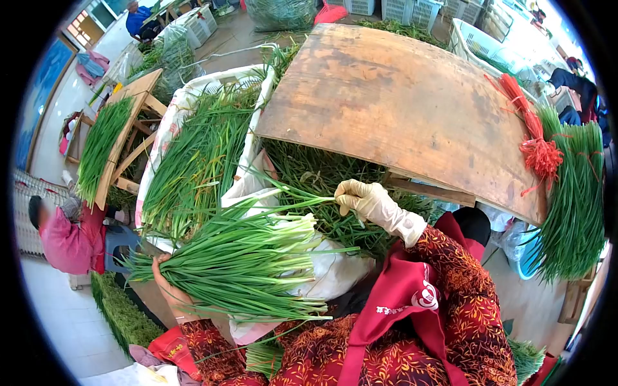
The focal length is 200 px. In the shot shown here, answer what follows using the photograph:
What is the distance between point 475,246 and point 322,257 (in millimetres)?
367

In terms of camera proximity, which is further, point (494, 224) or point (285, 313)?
point (494, 224)

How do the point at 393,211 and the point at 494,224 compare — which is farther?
the point at 494,224

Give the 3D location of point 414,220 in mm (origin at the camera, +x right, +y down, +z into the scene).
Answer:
(174, 49, 315)

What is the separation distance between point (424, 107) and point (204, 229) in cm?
53.1

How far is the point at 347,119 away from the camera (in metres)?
0.370

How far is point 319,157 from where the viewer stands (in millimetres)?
621

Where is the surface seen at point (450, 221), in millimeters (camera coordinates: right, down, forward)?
(332, 72, 403)

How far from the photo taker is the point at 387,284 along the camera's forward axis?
255 mm

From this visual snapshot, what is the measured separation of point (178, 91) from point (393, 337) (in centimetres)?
105.9

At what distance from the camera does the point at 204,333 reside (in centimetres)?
26.9

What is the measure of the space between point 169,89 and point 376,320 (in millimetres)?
1566

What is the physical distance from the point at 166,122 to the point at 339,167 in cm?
70.8

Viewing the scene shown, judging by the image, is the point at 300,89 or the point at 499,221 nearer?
the point at 300,89

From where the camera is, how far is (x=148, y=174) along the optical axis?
21.38 inches

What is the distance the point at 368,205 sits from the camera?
0.326 meters

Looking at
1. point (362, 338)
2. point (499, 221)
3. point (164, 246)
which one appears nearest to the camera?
point (362, 338)

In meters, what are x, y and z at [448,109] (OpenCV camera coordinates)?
(0.298, -0.188, 0.344)

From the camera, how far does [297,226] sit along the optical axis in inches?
12.69

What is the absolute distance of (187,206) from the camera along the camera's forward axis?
1.858 feet

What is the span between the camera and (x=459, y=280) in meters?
0.247

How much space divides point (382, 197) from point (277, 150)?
1.408 feet

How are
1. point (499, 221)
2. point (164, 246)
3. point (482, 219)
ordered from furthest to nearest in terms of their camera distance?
point (499, 221), point (164, 246), point (482, 219)
